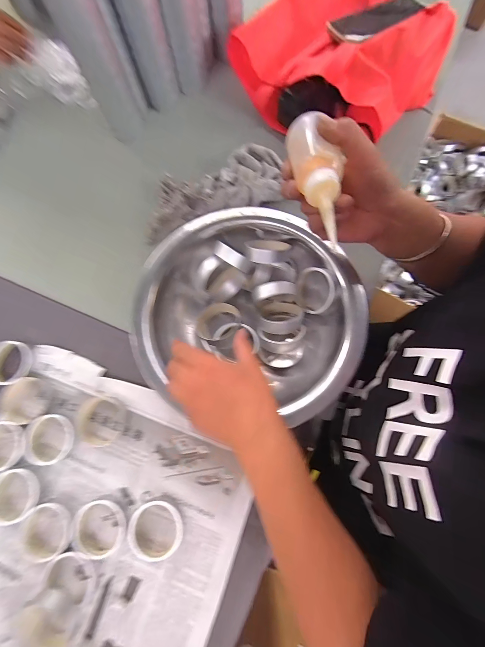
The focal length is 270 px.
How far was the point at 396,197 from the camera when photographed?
0.275 meters

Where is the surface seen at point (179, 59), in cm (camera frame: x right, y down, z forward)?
(-11.5, -48.5, 49.1)

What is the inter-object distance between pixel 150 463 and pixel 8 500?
0.646 feet

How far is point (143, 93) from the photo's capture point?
50.6cm

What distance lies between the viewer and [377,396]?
31.2 centimetres

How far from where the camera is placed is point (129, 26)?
16.59 inches

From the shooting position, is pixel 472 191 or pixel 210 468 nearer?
pixel 210 468

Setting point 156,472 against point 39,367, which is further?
point 39,367

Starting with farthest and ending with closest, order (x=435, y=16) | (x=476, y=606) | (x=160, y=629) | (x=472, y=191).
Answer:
(x=472, y=191), (x=435, y=16), (x=160, y=629), (x=476, y=606)

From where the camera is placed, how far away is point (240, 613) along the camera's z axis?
13.13 inches

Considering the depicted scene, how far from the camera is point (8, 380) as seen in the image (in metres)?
0.389

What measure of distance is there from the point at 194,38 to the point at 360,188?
1.598 ft

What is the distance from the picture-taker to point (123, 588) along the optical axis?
335mm

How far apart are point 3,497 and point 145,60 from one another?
0.721 m

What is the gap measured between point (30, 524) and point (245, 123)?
0.742 metres

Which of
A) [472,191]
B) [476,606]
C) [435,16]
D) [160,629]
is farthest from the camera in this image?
[472,191]

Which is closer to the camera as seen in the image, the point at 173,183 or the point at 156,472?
the point at 156,472

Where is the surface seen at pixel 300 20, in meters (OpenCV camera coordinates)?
(0.100, -0.527, 0.465)

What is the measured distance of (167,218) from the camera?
0.466 meters

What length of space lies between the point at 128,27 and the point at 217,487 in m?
0.708

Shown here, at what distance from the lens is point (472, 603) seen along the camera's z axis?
233 millimetres

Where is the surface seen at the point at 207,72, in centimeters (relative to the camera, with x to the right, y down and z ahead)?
(-7.1, -50.3, 53.6)

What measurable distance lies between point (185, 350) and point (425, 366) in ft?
0.832
